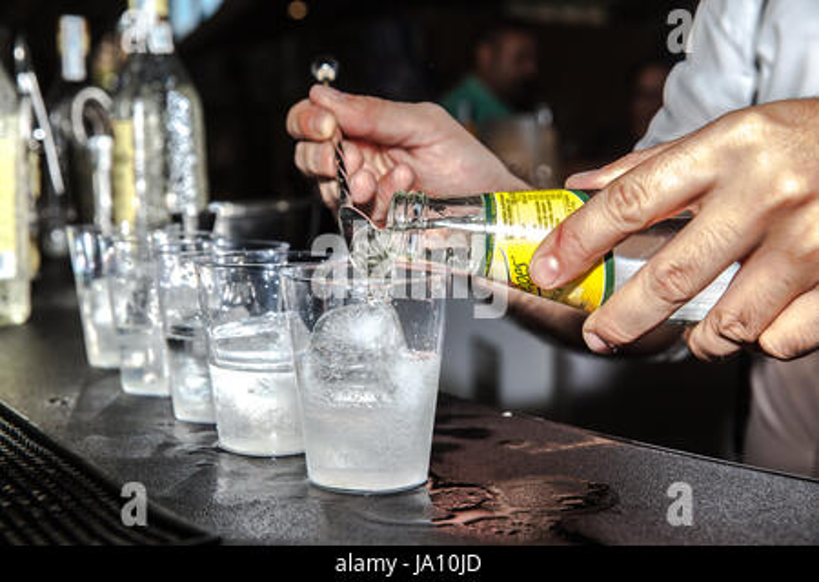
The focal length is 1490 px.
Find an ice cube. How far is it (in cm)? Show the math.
Position in the image: (353, 353)
Edge pixels: (328, 402), (381, 304)
Apparent size = sqrt((381 - 328)^2 + (402 - 304)^2) = 111 px
True size ≈ 4.6 cm
Distance from the camera = focal length * true size / apparent size = 1490 * 4.6 / 111 = 61.7 cm
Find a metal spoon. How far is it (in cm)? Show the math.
Position in the image: (341, 170)
Edge pixels: (323, 57), (350, 248)
Apparent size = sqrt((350 - 323)^2 + (248 - 57)^2) = 193 px
True size ≈ 11.1 cm
Distance from the camera = focal length * true size / apparent size = 1490 * 11.1 / 193 = 85.7 cm
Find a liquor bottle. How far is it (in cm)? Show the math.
Position in the image: (517, 240)
Edge pixels: (390, 219), (728, 280)
Apparent size = sqrt((728 - 390)^2 + (280 - 219)^2) = 343 px
True size ≈ 15.9 cm
Distance from the camera = focal length * true size / apparent size = 1490 * 15.9 / 343 = 69.1 cm
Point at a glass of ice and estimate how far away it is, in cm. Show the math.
Position in the image: (366, 373)
Edge pixels: (355, 271), (374, 491)
Apparent size = sqrt((374 - 355)^2 + (491 - 271)^2) = 221 px
True size ≈ 9.1 cm
Distance from the camera = focal length * true size / apparent size = 1490 * 9.1 / 221 = 61.4 cm
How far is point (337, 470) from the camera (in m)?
0.614
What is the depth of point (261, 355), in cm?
67.0
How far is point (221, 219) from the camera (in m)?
0.954
